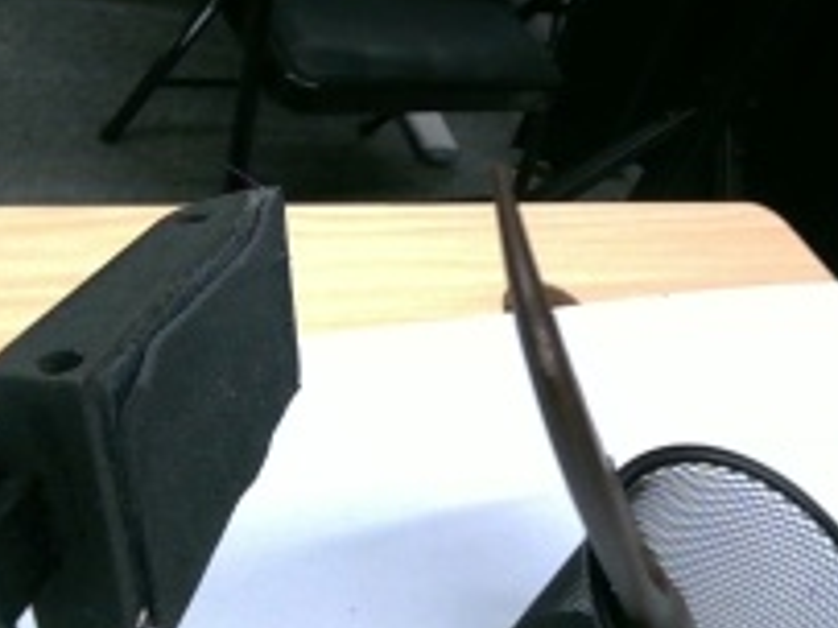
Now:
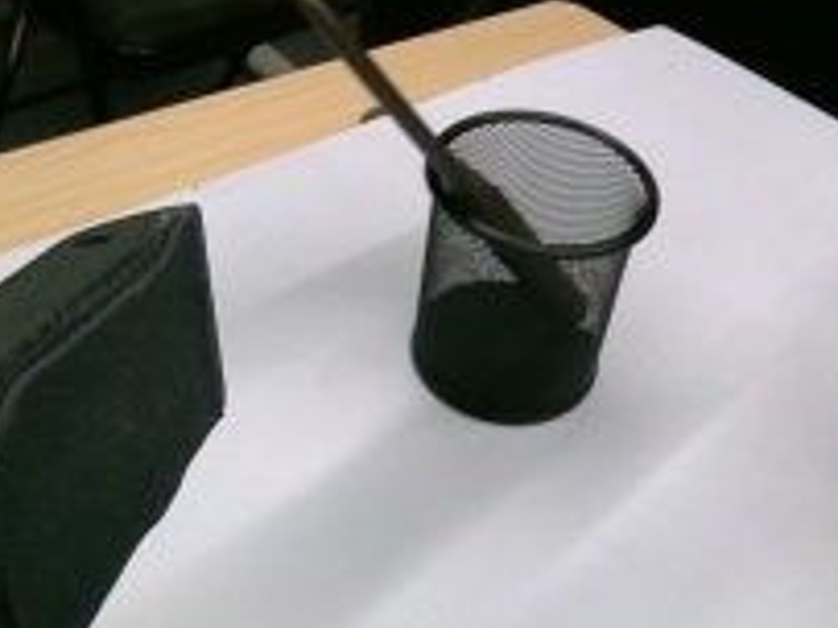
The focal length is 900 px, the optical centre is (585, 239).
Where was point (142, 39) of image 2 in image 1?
[311, 71]
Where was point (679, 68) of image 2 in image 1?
out of view
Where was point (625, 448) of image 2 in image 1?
out of view
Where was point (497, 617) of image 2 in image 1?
out of view
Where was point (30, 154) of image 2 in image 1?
[120, 217]
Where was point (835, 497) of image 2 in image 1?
out of view
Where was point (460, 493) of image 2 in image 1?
out of view
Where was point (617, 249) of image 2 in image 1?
out of view
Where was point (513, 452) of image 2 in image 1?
out of view
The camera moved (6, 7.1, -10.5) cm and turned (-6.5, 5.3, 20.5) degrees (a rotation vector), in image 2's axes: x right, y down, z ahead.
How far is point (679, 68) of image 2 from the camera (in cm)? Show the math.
In image 1: out of view, so can't triangulate
Estimated depth: about 65.7 cm
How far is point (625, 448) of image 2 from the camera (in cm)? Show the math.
In image 1: out of view, so can't triangulate
Estimated depth: about 37.7 cm
